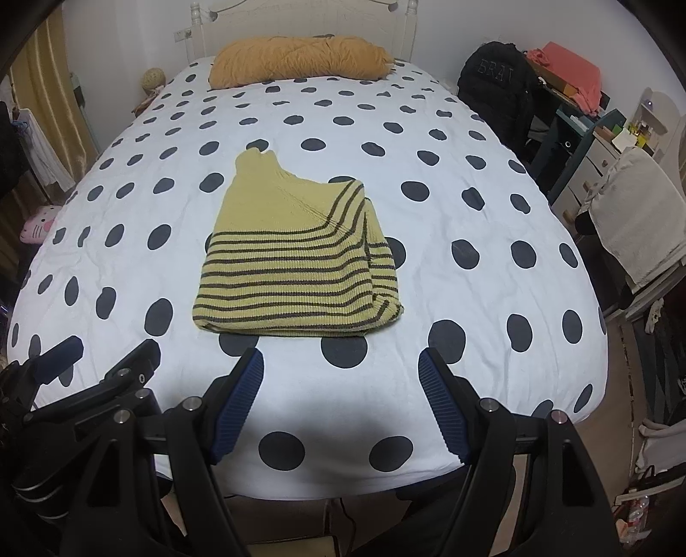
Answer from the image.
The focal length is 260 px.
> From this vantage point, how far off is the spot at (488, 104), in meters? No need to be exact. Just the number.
1.23
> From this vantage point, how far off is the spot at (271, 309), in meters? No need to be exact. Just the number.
0.34
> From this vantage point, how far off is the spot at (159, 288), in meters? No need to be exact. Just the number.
0.38
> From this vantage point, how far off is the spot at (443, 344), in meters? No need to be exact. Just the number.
0.36
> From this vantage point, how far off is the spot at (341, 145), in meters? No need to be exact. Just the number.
0.62
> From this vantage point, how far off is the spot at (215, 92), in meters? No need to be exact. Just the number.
0.90
